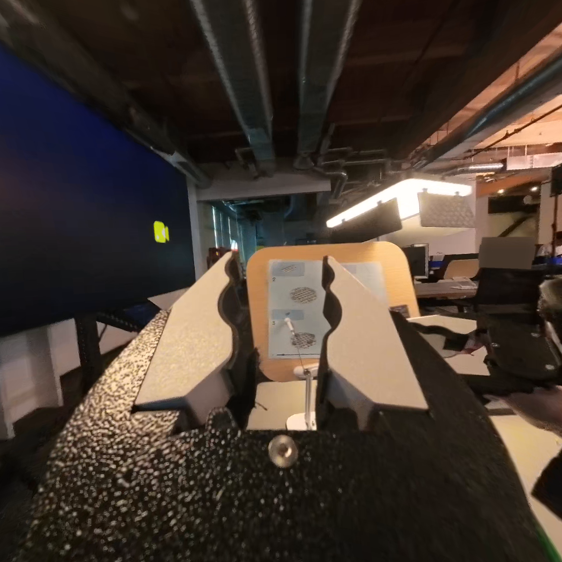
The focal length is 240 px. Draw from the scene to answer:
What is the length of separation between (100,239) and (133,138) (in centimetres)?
69.1

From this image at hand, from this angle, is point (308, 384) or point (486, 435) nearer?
point (486, 435)

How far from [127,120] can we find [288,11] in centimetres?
216.1

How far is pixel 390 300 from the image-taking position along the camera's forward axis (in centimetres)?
48.5

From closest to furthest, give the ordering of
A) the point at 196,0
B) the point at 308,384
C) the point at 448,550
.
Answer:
the point at 448,550, the point at 308,384, the point at 196,0

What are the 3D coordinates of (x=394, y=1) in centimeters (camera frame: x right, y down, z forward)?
(106.9, -262.6, 229.7)

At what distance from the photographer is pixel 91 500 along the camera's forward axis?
0.144 ft

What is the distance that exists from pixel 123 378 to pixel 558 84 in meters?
4.04

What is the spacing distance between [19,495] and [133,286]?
114.2 cm

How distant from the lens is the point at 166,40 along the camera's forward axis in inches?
93.07

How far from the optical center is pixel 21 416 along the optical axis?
1831 mm

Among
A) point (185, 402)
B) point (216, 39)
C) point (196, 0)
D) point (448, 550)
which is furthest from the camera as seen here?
point (216, 39)

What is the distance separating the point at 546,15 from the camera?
1957mm

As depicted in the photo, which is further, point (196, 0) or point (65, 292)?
point (196, 0)

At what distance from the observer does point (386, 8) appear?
92.81 inches

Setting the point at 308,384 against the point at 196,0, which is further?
the point at 196,0

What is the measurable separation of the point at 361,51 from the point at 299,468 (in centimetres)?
361.6

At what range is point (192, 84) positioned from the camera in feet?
9.41

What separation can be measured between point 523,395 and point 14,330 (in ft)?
4.07

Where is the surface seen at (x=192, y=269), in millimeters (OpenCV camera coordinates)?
(-768, -95, 2123)

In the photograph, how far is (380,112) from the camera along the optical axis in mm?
3726

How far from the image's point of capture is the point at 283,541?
0.127 ft

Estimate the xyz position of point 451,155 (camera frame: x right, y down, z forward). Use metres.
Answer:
(2.826, -2.078, 4.048)
